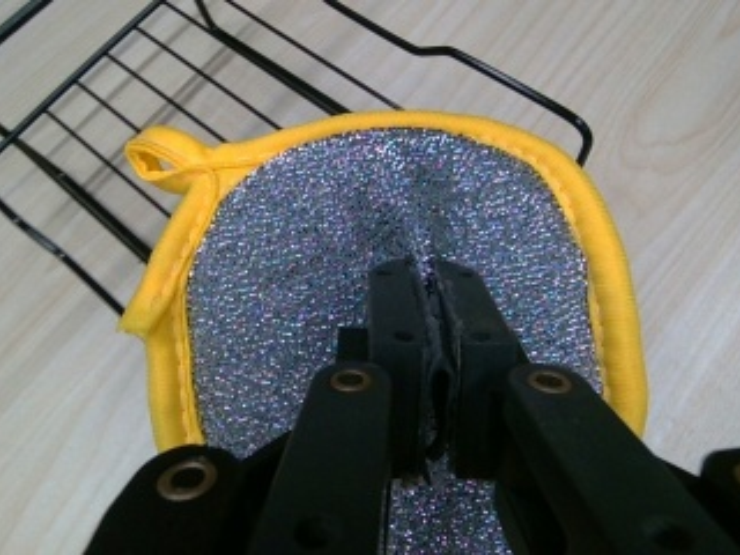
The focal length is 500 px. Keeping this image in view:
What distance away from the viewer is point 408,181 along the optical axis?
0.451 feet

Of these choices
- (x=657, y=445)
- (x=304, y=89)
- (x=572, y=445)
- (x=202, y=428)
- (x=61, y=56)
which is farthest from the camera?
(x=61, y=56)

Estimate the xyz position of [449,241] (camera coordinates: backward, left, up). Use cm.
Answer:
(-13.4, -2.1, 1.0)

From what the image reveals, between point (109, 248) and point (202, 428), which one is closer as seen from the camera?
point (202, 428)

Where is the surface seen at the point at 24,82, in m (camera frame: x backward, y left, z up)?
(-0.263, 0.181, 0.102)

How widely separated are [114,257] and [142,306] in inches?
3.84

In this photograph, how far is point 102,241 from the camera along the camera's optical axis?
0.229 m

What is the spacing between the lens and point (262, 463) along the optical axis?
67 mm

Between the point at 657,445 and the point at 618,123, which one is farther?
the point at 618,123

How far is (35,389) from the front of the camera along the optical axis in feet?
0.692

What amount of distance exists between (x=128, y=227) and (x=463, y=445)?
19.9 cm

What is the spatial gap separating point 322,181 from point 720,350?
0.537 feet

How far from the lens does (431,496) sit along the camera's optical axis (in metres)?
0.102

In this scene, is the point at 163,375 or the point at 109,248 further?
the point at 109,248

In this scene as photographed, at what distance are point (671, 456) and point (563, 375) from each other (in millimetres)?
141

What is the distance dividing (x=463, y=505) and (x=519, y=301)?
0.052 m

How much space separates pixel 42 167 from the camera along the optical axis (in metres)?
0.232

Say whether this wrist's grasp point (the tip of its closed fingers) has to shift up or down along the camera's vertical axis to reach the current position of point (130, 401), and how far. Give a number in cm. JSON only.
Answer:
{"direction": "down", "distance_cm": 4.3}

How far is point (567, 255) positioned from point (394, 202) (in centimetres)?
4.9

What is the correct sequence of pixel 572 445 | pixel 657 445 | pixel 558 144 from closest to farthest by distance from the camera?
pixel 572 445 < pixel 657 445 < pixel 558 144

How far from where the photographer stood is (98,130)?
24.8cm

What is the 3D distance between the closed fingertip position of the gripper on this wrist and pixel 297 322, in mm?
35

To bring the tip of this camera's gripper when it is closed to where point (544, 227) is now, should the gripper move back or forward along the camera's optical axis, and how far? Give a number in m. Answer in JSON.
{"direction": "forward", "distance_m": 0.022}

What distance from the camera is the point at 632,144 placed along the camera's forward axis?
218 millimetres

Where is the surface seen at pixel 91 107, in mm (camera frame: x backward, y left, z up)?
(-252, 140, 85)

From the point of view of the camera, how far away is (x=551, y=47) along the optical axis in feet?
0.777

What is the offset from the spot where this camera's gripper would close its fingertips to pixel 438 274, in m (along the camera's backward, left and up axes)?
(-0.004, -0.005, 0.008)
